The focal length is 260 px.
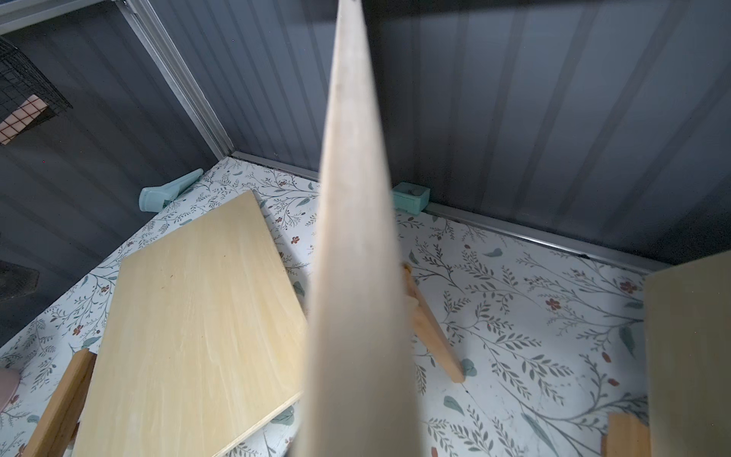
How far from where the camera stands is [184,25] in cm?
52.4

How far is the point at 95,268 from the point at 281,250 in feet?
1.396

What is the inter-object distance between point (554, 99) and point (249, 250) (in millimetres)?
470

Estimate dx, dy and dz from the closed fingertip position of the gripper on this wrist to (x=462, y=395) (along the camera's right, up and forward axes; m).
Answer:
(0.123, -0.131, 0.197)

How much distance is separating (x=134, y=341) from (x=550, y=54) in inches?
24.69

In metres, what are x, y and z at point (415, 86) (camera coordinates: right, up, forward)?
(0.087, 0.182, 0.362)

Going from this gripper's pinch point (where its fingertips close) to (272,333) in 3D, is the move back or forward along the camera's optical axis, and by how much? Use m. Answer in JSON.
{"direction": "forward", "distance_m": 0.234}

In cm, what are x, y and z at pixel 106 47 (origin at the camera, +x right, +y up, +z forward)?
(-50.1, 33.3, 51.6)

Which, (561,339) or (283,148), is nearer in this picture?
(561,339)

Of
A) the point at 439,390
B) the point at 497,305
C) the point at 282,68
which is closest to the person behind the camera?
the point at 439,390

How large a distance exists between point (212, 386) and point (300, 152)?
0.464 metres

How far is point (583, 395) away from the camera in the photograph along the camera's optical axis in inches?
10.68

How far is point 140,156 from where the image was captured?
0.612 meters

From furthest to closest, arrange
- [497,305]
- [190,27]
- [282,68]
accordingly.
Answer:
[190,27] > [282,68] > [497,305]

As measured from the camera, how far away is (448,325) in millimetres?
341

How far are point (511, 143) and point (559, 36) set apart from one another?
0.116 meters

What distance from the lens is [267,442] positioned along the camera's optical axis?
29.9cm

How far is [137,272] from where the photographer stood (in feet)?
1.590

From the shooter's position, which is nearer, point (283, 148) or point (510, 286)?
point (510, 286)

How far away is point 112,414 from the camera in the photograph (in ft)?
1.013

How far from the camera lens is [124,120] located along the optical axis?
570 mm

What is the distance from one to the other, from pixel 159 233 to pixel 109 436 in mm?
390

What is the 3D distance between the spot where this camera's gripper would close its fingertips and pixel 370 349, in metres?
0.035

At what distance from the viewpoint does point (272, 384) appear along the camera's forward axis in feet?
0.945

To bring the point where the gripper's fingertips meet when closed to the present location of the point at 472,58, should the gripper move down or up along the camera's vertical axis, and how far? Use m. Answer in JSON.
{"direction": "up", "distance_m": 0.234}

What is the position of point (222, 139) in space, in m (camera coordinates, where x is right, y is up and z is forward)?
(-0.379, 0.228, 0.739)

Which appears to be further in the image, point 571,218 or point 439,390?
point 571,218
